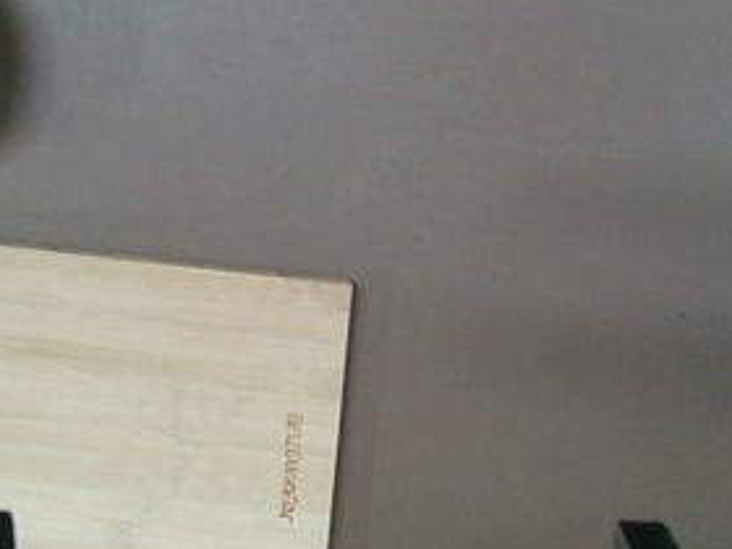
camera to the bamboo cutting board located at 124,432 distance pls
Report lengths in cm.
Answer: 64.3 cm
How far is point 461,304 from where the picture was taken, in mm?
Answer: 626 mm
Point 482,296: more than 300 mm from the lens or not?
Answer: Yep
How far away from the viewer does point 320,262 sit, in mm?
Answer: 626 mm
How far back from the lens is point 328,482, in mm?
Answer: 642 mm
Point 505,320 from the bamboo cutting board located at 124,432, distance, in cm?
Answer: 24.7 cm
